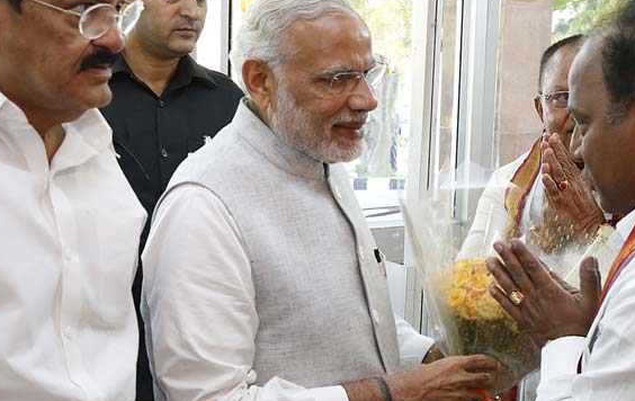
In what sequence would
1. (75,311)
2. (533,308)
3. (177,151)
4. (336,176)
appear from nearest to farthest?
(75,311), (533,308), (336,176), (177,151)

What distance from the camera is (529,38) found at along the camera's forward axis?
11.1ft

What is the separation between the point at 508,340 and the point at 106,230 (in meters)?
0.80

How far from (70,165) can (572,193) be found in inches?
45.7

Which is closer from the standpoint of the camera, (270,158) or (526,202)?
(270,158)

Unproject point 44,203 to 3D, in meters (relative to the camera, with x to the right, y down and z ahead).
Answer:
(-0.40, 0.00, 1.32)

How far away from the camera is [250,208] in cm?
166

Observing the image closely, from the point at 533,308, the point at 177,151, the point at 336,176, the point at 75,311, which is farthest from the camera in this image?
the point at 177,151

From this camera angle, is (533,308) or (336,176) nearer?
(533,308)

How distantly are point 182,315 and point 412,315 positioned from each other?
1954 millimetres

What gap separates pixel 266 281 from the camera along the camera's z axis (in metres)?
1.63

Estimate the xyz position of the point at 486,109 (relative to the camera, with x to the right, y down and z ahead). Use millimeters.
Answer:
(623, -333, 3335)

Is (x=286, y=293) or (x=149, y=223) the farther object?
(x=149, y=223)

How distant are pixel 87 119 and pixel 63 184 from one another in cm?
16

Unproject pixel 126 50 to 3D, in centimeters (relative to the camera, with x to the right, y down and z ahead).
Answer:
(-53, -42, 255)

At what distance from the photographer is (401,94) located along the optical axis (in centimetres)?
341

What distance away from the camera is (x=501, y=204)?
2035 mm

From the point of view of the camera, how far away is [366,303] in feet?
5.72

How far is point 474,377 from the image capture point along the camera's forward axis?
5.55ft

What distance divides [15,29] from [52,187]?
231mm

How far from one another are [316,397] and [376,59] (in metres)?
0.70

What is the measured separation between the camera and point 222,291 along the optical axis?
156 cm

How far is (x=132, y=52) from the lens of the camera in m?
2.54
